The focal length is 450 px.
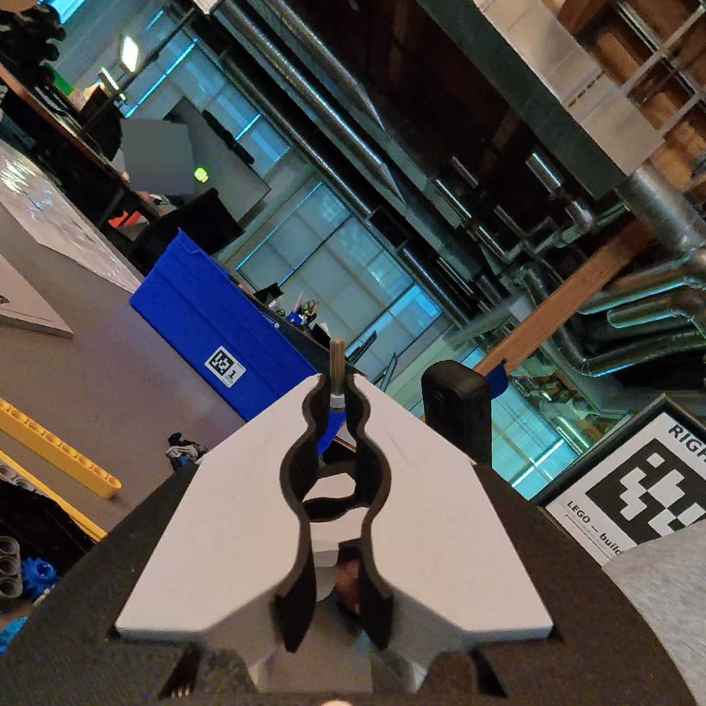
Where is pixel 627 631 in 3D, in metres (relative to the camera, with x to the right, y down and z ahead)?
(0.039, 0.041, 0.059)

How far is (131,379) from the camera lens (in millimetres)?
345

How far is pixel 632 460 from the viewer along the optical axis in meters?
0.765

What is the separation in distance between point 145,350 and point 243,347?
11.2cm

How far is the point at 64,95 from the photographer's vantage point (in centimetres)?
483.7

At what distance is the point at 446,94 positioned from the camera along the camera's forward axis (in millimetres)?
4275

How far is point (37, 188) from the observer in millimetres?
620

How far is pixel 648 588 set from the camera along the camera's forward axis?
30.6 centimetres

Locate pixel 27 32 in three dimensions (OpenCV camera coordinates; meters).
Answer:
(-1.337, -1.258, 2.044)

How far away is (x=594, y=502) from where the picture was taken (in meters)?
0.753

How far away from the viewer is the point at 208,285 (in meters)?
0.517

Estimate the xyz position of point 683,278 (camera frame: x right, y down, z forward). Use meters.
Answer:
(1.738, -0.347, 2.513)

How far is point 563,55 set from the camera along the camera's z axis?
8.628 ft
